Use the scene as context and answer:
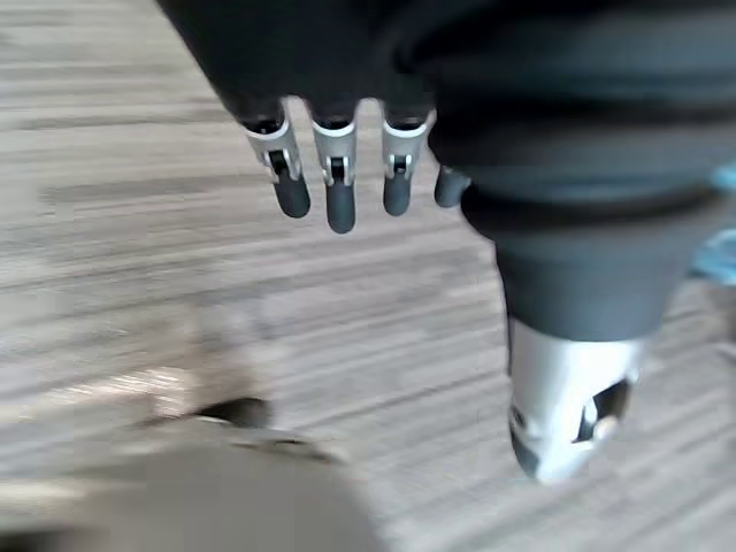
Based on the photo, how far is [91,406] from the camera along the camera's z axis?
0.457 meters

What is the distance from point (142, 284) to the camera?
500 mm

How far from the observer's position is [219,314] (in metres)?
0.520

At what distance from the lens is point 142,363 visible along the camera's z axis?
1.581 feet

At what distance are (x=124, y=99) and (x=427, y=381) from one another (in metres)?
0.663

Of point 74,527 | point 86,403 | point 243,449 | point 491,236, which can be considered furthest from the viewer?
point 86,403

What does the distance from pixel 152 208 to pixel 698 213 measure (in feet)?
2.032

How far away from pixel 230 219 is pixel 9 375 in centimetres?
34.2

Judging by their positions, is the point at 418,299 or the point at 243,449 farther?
the point at 418,299

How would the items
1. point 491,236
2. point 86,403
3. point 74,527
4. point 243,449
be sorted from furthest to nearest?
point 86,403
point 243,449
point 74,527
point 491,236

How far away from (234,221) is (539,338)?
563 mm

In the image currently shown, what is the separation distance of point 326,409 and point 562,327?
1.732 feet

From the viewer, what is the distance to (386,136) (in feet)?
0.457

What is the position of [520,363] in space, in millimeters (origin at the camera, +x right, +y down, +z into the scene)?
(29, 16, 71)

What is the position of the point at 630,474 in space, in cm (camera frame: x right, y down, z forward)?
(50.9, 38.3, 70.0)

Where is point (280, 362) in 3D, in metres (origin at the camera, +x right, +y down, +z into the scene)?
(-0.151, 0.120, 0.533)

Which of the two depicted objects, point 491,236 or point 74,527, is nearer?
point 491,236

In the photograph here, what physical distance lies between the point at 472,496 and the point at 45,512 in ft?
1.954

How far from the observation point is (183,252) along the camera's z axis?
1.714ft

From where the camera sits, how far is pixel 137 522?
0.495 feet

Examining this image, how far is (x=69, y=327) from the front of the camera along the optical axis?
0.465 meters

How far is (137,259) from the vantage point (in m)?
0.504

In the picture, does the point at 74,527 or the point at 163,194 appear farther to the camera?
the point at 163,194
